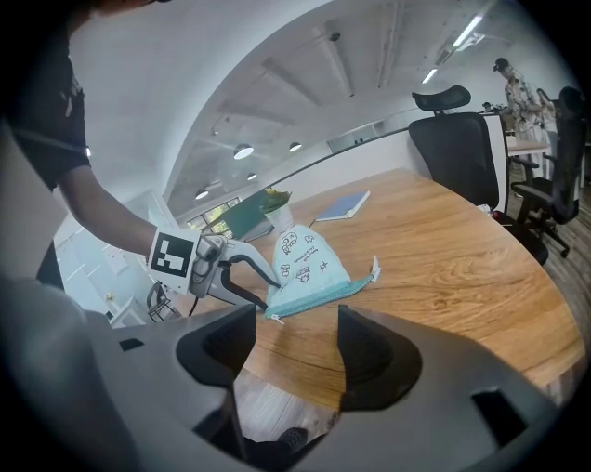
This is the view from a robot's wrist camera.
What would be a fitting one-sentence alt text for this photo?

A hand-held gripper reaches for a pale teal fabric pouch on a wooden table in an office.

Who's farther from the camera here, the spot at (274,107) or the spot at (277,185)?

the spot at (274,107)

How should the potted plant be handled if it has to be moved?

Hold the pot upright, not the leaves.

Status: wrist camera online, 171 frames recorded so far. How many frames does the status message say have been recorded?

The status message says 171 frames have been recorded.

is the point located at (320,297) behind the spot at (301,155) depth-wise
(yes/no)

no

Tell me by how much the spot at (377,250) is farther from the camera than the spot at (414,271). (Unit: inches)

about 2.9 in

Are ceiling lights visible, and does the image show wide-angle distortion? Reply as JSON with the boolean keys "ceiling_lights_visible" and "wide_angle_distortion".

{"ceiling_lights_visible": true, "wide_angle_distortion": true}

